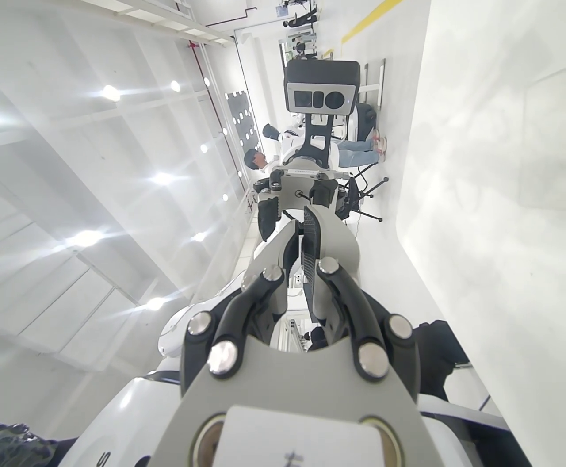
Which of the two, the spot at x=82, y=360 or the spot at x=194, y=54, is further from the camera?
spot at x=194, y=54
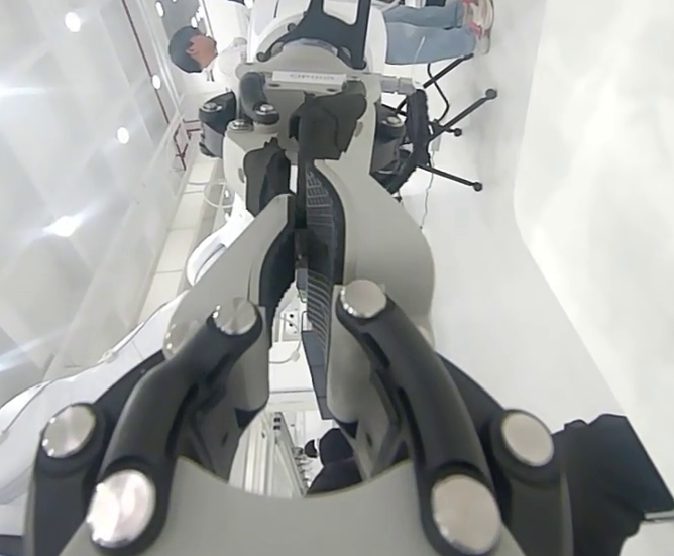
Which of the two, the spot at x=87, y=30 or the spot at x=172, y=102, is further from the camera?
spot at x=172, y=102
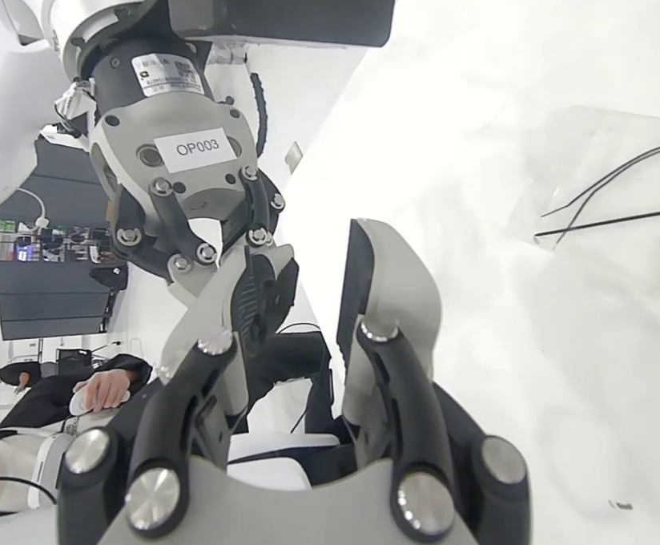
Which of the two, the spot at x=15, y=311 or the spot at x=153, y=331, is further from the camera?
spot at x=15, y=311
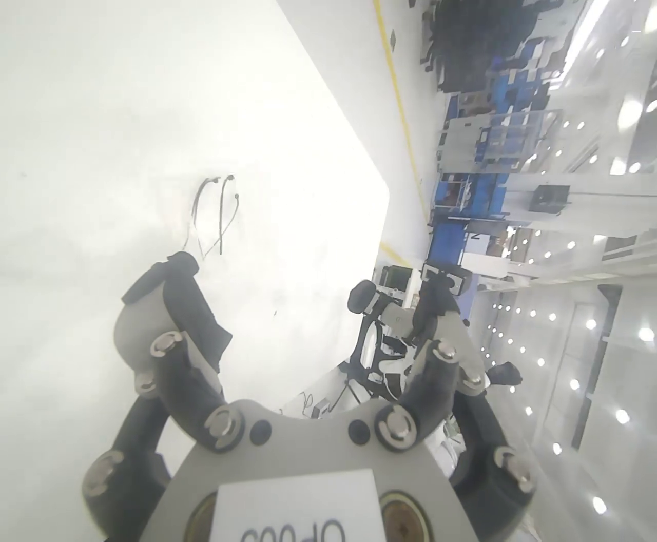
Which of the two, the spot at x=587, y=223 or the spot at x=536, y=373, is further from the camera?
spot at x=536, y=373
